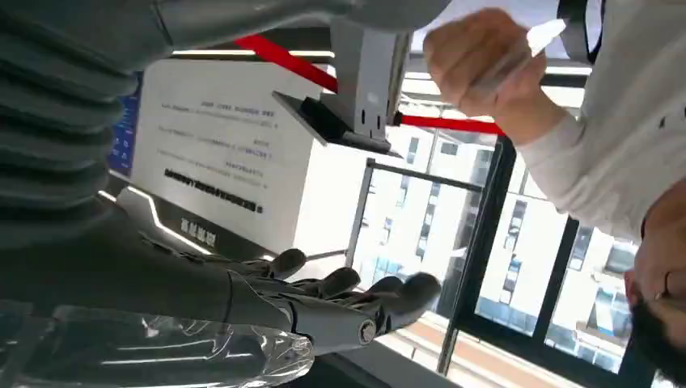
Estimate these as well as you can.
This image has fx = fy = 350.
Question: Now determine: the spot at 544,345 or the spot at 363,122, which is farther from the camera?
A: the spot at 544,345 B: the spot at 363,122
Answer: A

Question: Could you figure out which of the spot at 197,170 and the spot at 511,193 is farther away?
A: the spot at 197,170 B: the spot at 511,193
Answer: A

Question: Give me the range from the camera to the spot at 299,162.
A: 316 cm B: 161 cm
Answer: A

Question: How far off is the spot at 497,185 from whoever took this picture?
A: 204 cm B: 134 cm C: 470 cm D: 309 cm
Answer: D

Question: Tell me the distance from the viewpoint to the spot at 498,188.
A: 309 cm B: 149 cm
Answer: A

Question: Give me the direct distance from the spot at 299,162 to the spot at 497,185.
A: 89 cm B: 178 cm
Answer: B

